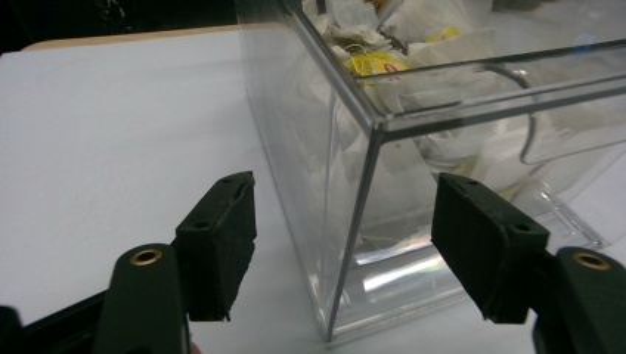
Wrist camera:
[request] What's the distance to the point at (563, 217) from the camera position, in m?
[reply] 0.176 metres
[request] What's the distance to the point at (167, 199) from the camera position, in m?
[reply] 0.175 metres
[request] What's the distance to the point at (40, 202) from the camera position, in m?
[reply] 0.170 metres
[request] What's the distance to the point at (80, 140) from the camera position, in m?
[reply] 0.202 metres
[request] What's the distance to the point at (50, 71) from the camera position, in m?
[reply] 0.255 metres
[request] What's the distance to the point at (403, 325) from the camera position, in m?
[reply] 0.136 metres
